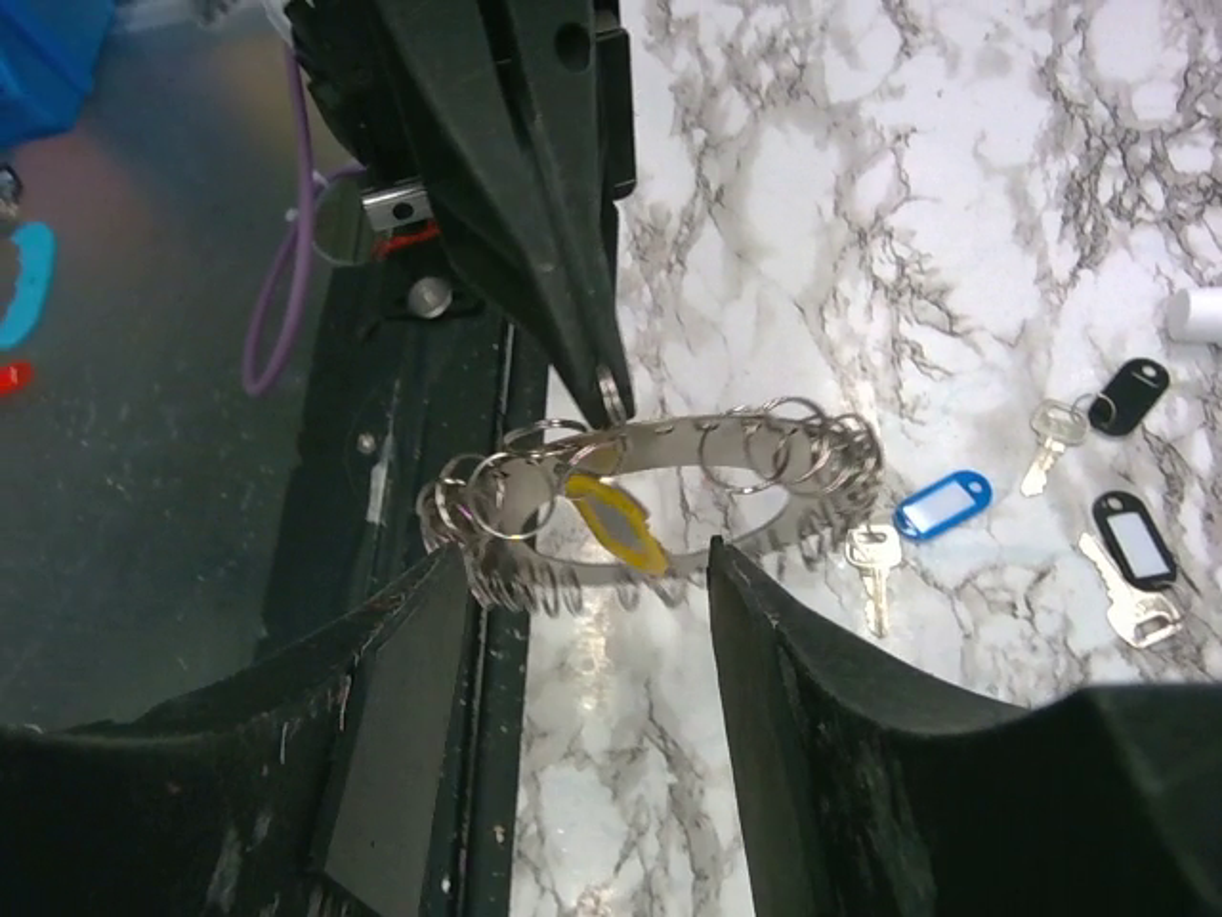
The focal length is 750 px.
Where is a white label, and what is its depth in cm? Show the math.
Pixel: (1138, 549)
Edges: (1122, 515), (1153, 576)
Apparent span = √((1153 − 1122)² + (576 − 515)²) = 68 px
Physical span ≈ 2.9 cm
Depth = focal length × physical span / apparent span = 750 × 2.9 / 68 = 32.0 cm
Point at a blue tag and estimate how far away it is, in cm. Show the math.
Pixel: (961, 495)
Edges: (898, 528), (988, 481)
Apparent span = √((988 − 898)² + (528 − 481)²) = 102 px
Physical span ≈ 4.9 cm
Depth = focal length × physical span / apparent span = 750 × 4.9 / 102 = 36.0 cm
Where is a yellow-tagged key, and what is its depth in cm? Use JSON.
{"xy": [617, 520], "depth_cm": 18.5}
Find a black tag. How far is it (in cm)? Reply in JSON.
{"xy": [1121, 405], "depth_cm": 35.7}
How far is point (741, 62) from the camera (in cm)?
50.4
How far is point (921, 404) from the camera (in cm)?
38.3
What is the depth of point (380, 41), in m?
0.164
